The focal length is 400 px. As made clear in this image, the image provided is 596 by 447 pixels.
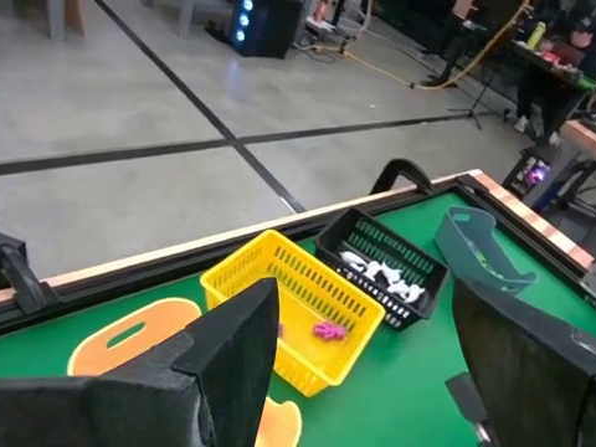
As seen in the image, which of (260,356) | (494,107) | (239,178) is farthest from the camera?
(494,107)

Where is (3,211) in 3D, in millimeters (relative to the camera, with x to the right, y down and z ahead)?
(-983, -39, 1414)

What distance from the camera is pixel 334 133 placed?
270.1 cm

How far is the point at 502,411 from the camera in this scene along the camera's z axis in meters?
0.078

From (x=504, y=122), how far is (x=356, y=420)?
15.571 ft

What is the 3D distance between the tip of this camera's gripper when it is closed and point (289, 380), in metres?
0.287

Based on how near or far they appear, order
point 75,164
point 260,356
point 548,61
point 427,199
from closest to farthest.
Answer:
point 260,356 < point 427,199 < point 75,164 < point 548,61

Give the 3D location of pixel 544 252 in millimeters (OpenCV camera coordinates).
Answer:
(454, 54, 703)

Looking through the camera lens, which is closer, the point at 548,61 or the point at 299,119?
the point at 299,119

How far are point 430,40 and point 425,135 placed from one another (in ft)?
6.958

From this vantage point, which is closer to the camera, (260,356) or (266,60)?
(260,356)

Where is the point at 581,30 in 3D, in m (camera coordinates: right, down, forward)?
(2.434, -1.661, 3.248)

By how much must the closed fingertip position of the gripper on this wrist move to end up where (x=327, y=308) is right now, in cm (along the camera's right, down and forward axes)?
(1.4, 7.2, 32.7)

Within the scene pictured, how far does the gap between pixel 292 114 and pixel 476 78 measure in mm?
3107

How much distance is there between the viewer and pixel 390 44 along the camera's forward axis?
5.110 m

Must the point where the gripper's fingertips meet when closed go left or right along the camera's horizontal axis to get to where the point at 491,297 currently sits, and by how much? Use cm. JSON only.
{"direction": "right", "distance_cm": 2.4}

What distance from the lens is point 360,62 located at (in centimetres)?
413.1

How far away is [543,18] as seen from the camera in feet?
10.916

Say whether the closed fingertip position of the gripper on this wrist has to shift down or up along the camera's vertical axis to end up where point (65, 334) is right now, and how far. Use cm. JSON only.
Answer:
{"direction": "down", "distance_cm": 7.2}

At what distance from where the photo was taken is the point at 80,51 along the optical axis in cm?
240.7

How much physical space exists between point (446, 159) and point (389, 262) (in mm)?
2733

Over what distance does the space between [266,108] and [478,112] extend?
8.854ft

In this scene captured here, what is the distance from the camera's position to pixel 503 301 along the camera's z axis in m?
0.084

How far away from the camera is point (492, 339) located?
0.266ft

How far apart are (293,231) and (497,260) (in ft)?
1.109

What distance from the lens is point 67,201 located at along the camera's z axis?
1.535 metres

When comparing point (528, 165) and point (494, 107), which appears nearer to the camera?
point (528, 165)
